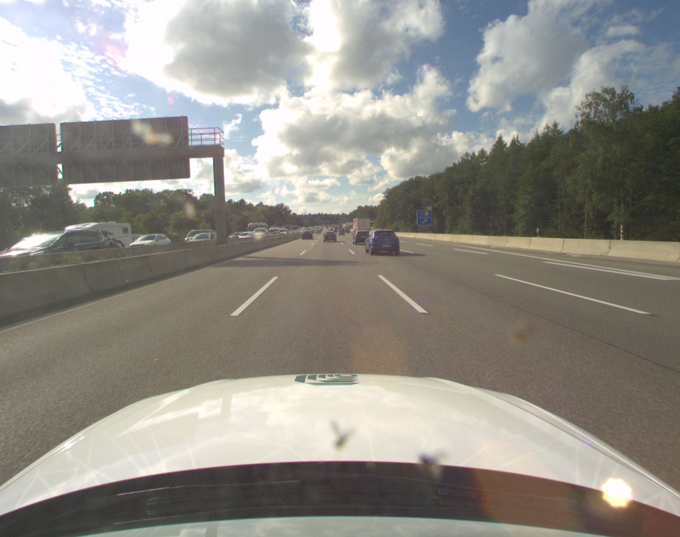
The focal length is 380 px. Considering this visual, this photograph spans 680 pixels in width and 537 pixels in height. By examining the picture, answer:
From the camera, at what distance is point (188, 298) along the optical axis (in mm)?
8940

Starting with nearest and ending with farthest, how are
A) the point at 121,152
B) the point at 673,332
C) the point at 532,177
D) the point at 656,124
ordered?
the point at 673,332 < the point at 121,152 < the point at 656,124 < the point at 532,177

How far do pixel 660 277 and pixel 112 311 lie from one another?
46.4 feet

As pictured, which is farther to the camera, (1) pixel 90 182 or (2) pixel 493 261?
(1) pixel 90 182

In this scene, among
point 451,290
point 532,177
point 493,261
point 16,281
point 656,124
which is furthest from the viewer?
point 532,177

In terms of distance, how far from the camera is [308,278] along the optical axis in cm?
1244

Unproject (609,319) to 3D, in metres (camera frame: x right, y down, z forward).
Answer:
(4.31, 0.78, 6.53)

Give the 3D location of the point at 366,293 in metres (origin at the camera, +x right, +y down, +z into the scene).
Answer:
(0.61, 0.58, 9.44)

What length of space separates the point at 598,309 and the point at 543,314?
120cm

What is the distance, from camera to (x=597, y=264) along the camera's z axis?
1544cm

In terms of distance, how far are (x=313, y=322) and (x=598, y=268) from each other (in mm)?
11896

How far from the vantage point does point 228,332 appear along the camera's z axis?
5935 mm

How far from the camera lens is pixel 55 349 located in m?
5.06

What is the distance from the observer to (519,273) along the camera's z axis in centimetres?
1301

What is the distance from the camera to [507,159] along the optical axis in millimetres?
78278

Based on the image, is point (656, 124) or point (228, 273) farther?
point (656, 124)

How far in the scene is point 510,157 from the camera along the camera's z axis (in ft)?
259

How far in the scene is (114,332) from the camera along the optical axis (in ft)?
19.8

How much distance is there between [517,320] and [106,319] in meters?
7.10

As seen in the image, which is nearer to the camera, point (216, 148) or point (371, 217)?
point (216, 148)

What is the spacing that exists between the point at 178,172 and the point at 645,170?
188 feet

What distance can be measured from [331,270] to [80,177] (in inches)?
839

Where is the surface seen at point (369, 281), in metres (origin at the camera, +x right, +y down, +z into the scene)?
(0.84, 0.34, 11.39)
